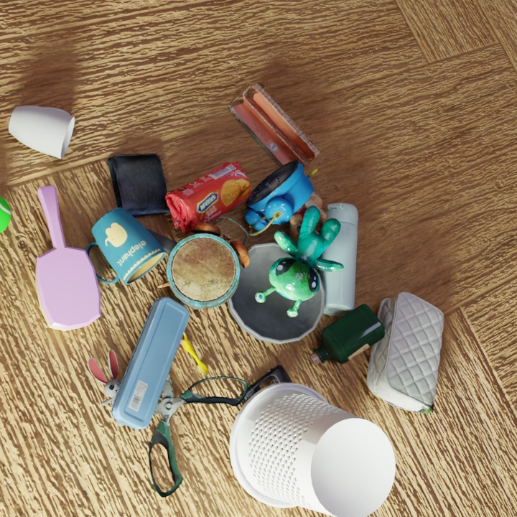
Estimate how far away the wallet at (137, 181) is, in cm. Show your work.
Edge pixels: (137, 154), (137, 216)
Actual size ≈ 10.5 cm
Size in the image = 216 - 154 = 62 px
Focal length ≈ 660 px
Distance = focal length × actual size / size in the image = 660 × 10.5 / 62 = 111.8 cm
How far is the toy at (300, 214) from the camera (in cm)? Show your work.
Edge pixels: (322, 200), (290, 236)
Actual size ≈ 8.7 cm
Size in the image = √((322 - 290)² + (236 - 200)²) = 48 px
Distance = focal length × actual size / size in the image = 660 × 8.7 / 48 = 119.6 cm
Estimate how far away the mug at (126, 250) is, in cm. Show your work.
Edge pixels: (96, 221), (143, 276)
Actual size ≈ 11.4 cm
Size in the image = √((143 - 96)² + (276 - 221)²) = 72 px
Distance = focal length × actual size / size in the image = 660 × 11.4 / 72 = 104.5 cm
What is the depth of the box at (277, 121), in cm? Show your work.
Edge pixels: (243, 92), (308, 164)
Actual size ≈ 18.1 cm
Size in the image = √((308 - 243)² + (164 - 92)²) = 97 px
Distance = focal length × actual size / size in the image = 660 × 18.1 / 97 = 123.2 cm
